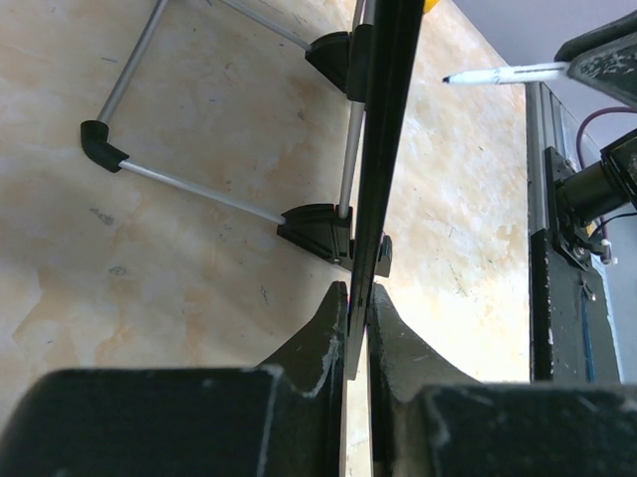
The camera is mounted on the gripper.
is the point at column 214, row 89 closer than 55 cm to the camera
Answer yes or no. Yes
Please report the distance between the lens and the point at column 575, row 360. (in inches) Approx. 14.9 in
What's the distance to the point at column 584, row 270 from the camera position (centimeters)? Approx. 47.0 cm
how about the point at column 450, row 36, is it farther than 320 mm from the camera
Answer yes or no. Yes
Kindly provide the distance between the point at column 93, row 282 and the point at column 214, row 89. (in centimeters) Approx. 13.9 cm
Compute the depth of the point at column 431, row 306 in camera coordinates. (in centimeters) Approx. 29.9 cm
